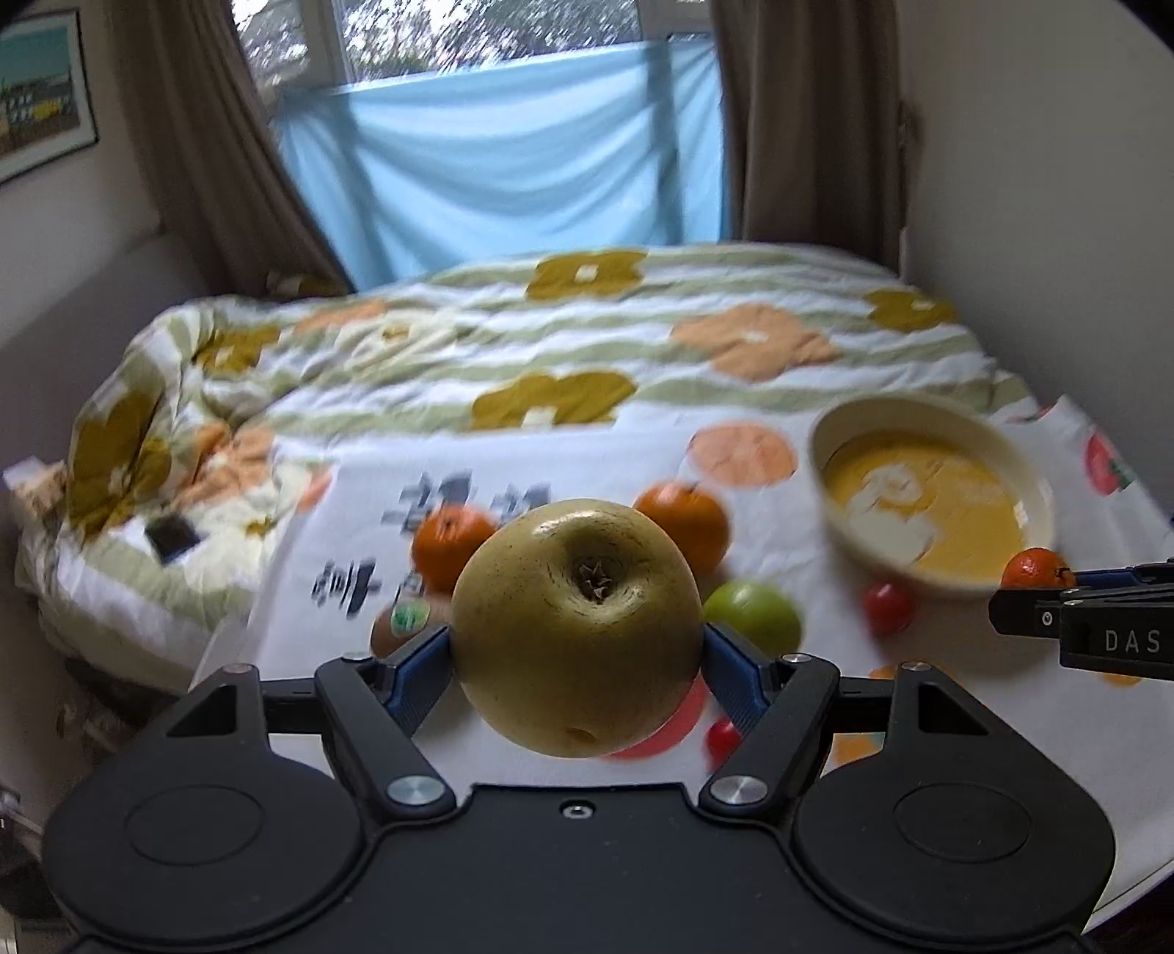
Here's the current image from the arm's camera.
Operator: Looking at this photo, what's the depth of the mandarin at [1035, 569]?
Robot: 15.8 centimetres
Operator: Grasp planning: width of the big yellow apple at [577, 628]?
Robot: 6.0 centimetres
